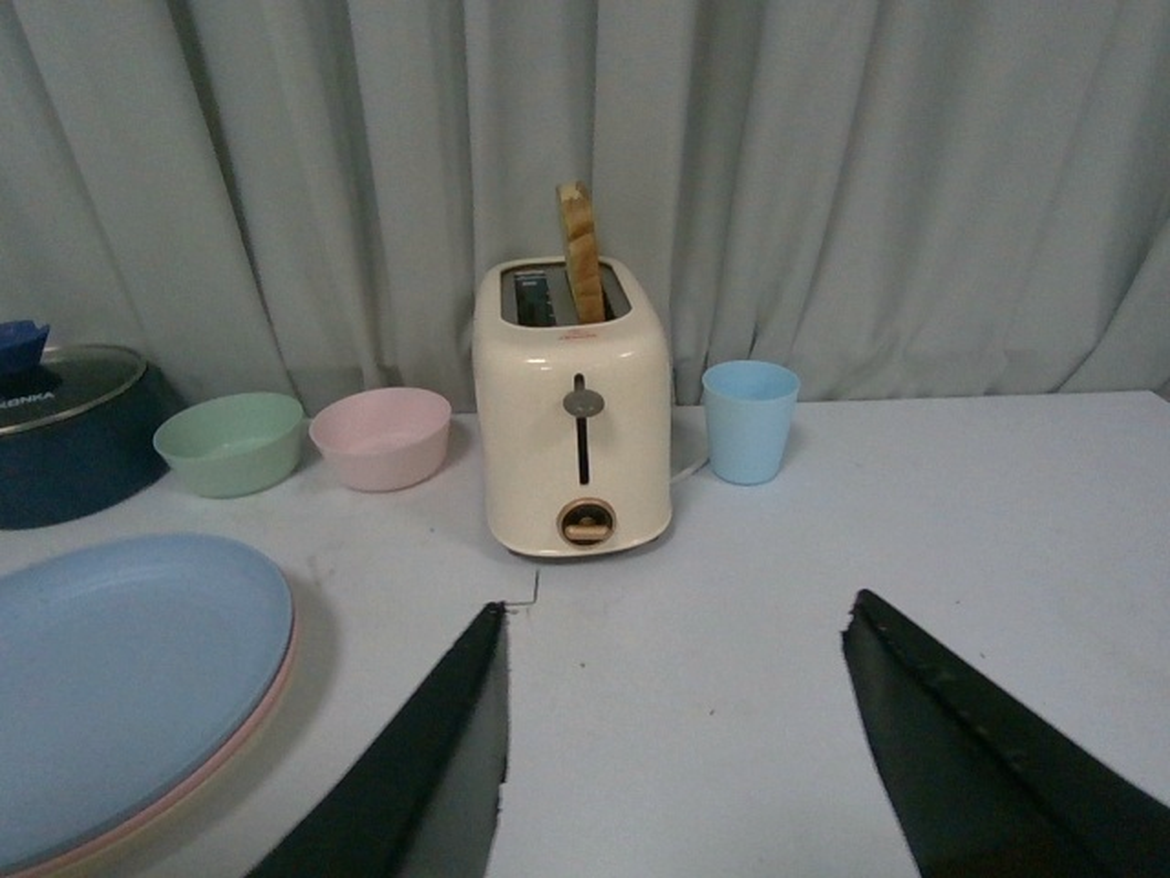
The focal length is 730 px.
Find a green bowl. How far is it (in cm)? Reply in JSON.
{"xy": [238, 428], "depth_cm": 66.0}
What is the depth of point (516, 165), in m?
0.573
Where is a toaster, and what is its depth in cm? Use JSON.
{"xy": [571, 392], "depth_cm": 43.6}
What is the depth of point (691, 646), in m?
0.438
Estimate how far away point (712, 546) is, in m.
0.526
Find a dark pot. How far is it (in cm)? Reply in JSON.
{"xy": [83, 416], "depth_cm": 55.4}
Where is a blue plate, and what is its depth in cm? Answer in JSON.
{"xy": [143, 644], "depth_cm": 44.5}
